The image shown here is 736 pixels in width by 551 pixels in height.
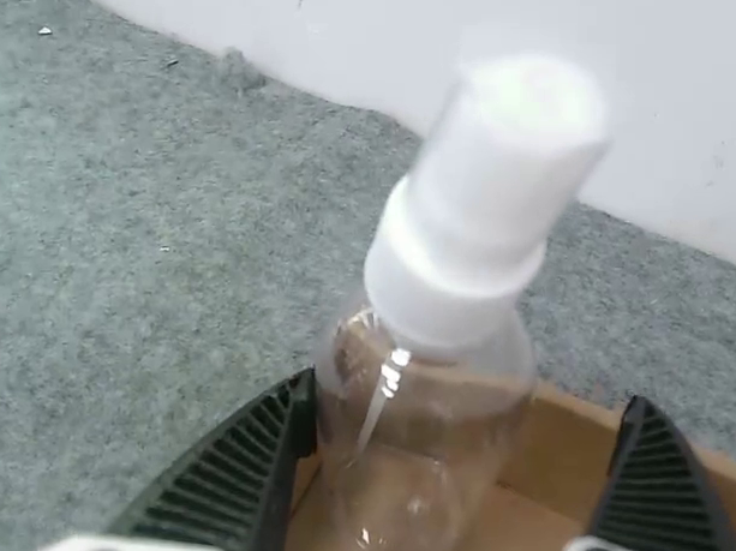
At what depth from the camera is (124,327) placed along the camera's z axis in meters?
0.21

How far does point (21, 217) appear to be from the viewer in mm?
257

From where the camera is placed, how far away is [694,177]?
0.801 ft

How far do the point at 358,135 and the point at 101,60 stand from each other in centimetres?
19.0

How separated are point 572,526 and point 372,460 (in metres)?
0.09

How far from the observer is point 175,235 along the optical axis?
0.826 ft

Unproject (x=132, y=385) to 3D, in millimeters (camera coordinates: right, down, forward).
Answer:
(-85, 40, 198)

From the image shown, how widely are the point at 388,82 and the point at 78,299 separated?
0.647ft

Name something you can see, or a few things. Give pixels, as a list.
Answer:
- bottle (413, 468)

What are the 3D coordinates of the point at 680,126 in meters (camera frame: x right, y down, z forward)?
(0.136, -0.065, 0.235)

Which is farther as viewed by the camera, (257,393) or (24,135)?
(24,135)

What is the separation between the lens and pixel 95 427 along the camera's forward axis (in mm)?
186

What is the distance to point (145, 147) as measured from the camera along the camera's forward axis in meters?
0.30

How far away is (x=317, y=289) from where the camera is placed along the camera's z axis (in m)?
0.23

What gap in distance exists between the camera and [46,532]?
16.3 centimetres

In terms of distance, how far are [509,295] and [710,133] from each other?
0.683ft

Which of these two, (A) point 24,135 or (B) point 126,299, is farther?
(A) point 24,135

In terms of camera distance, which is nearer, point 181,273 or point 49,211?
point 181,273
